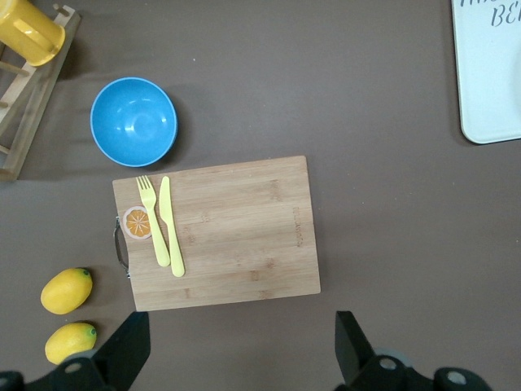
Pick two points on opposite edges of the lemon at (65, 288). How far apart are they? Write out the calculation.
Physical size ≈ 6.2 cm
Opposite edges: (54, 277), (80, 303)
Apparent size = √((80 - 54)² + (303 - 277)²) = 37 px
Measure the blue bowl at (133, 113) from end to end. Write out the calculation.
Physical size ≈ 13.1 cm
Opposite edges: (101, 90), (165, 153)
Apparent size = √((165 - 101)² + (153 - 90)²) = 90 px
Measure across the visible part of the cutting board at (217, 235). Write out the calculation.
Physical size ≈ 32.2 cm
Opposite edges: (126, 246), (313, 224)
Apparent size = √((313 - 126)² + (246 - 224)²) = 188 px
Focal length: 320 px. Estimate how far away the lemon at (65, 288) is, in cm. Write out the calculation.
Distance from the camera = focal length × physical size / apparent size = 320 × 6.2 / 37 = 53.6 cm
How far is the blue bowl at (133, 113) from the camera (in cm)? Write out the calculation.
Distance from the camera = focal length × physical size / apparent size = 320 × 13.1 / 90 = 46.6 cm
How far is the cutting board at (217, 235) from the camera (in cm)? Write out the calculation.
Distance from the camera = focal length × physical size / apparent size = 320 × 32.2 / 188 = 54.8 cm
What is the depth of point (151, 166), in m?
0.540
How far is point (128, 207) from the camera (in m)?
0.534
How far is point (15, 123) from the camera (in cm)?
52.8
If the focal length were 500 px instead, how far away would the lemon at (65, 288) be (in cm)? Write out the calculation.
Distance from the camera = focal length × physical size / apparent size = 500 × 6.2 / 37 = 83.8 cm
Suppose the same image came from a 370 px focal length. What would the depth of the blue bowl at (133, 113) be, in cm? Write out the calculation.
Distance from the camera = focal length × physical size / apparent size = 370 × 13.1 / 90 = 53.9 cm
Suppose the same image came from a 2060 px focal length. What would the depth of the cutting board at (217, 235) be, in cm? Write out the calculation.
Distance from the camera = focal length × physical size / apparent size = 2060 × 32.2 / 188 = 352.8 cm
